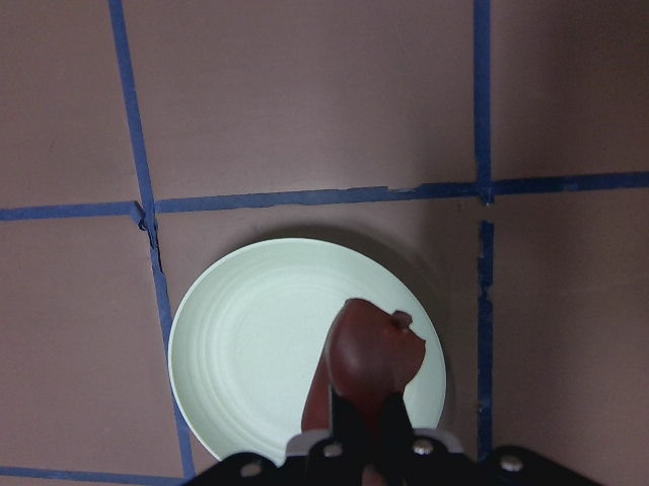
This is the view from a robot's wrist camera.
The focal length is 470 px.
- camera-to-spot at pixel 167,423 minus camera-to-spot at pixel 383,471? Reply in plain English.
- Around 0.271 m deeper.
- Length of the straight line joining the spot at pixel 122,220 and the spot at pixel 535,429? Reply in plain English.
- The distance is about 0.344 m.
- Give me the depth of the spot at pixel 33,92. Reply in plain English.
- The depth is 0.346 m.
- How far does the spot at pixel 79,108 lie from the point of view of this shot? Reply in plain English.
- Looks like 0.343 m.
- The spot at pixel 122,220 — depth? Reply in plain English.
- I'd estimate 0.357 m.
- What's the range from the camera to the spot at pixel 535,429? Reply in plain English.
- Roughly 0.341 m.
